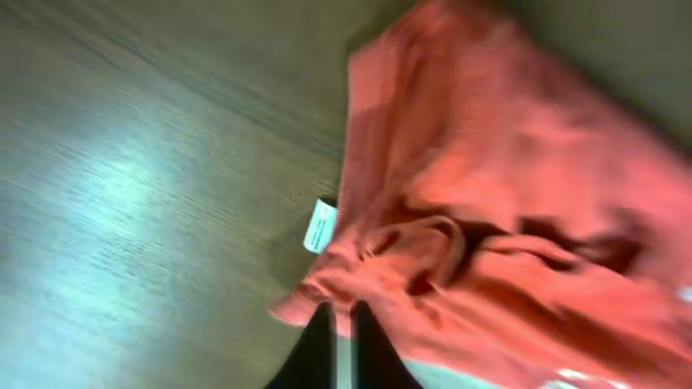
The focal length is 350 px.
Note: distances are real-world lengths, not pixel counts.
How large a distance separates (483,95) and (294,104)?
8.9 cm

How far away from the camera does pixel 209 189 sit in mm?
205

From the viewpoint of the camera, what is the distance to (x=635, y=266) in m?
0.173

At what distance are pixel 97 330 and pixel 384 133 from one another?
10.82 inches

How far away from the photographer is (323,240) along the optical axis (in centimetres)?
20.7

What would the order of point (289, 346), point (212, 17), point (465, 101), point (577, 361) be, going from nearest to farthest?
point (465, 101)
point (212, 17)
point (577, 361)
point (289, 346)

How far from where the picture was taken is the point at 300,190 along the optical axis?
198 millimetres

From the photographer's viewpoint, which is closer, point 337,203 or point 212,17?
point 212,17

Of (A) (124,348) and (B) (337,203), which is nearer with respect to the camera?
(B) (337,203)

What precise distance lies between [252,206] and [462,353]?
154 millimetres

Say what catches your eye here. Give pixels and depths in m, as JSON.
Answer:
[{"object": "shirt", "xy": [508, 216], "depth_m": 0.167}]

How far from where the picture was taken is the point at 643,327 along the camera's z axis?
0.189 metres

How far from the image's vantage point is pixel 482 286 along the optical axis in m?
0.180

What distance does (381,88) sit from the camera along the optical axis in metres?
0.162

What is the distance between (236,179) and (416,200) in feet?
0.336

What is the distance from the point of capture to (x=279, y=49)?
16.6cm

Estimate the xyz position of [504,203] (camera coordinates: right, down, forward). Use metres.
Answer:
(0.073, 0.004, 0.163)

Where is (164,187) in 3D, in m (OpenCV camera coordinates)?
(-0.109, -0.005, 0.208)
